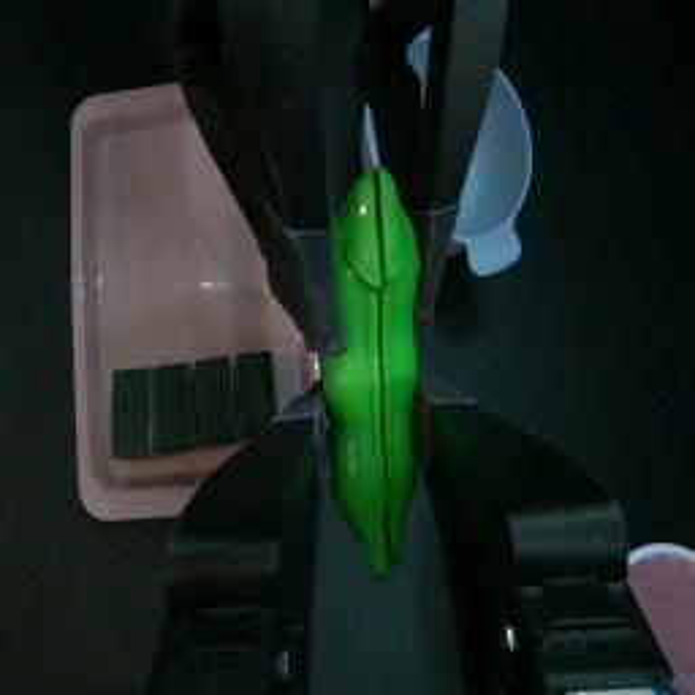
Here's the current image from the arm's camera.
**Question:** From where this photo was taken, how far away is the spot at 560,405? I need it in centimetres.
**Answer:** 30.7 cm

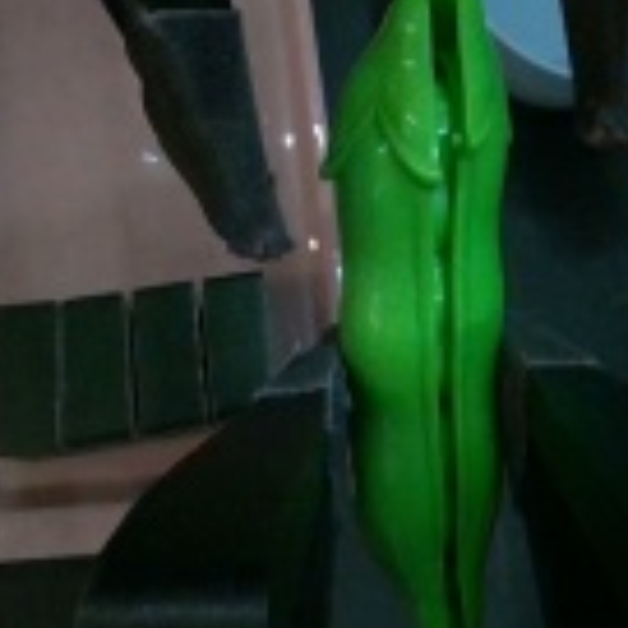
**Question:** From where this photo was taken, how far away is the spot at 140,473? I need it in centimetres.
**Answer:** 27.7 cm

